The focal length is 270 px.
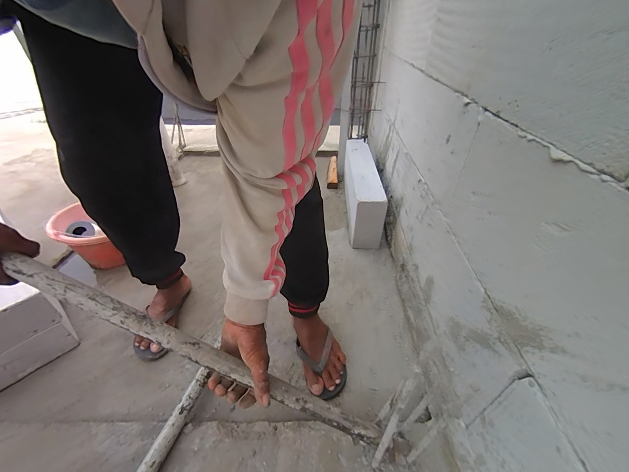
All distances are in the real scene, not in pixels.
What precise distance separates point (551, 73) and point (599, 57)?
0.05m

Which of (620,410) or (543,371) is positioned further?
(543,371)

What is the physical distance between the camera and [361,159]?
3.765ft

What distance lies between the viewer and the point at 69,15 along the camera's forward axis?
16.8 centimetres

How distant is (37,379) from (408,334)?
35.32 inches

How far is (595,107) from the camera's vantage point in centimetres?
24.1

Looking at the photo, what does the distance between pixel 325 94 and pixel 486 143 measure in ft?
0.94

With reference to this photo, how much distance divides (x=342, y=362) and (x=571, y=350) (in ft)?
1.49

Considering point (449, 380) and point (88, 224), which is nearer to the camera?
point (449, 380)

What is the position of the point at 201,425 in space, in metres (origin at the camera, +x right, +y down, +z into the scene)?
(-0.222, 0.373, 0.534)

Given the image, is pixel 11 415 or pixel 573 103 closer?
pixel 573 103

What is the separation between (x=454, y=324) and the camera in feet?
1.59

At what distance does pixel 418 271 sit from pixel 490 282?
0.988 ft

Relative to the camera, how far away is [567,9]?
26.8 centimetres

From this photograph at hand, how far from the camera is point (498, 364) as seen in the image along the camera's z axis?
1.168 feet

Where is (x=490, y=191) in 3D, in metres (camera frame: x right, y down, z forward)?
(0.252, -0.064, 0.388)

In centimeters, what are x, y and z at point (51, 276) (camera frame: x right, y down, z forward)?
(-35.6, 5.4, 36.7)

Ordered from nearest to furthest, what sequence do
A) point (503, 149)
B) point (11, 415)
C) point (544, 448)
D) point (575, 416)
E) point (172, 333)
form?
point (575, 416)
point (544, 448)
point (503, 149)
point (172, 333)
point (11, 415)

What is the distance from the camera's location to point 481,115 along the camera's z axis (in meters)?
0.42

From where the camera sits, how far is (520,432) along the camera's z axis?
1.031 feet

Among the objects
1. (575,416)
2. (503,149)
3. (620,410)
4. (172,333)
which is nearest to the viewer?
(620,410)

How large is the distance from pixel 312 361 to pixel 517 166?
20.84 inches

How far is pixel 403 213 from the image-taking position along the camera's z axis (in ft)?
2.74
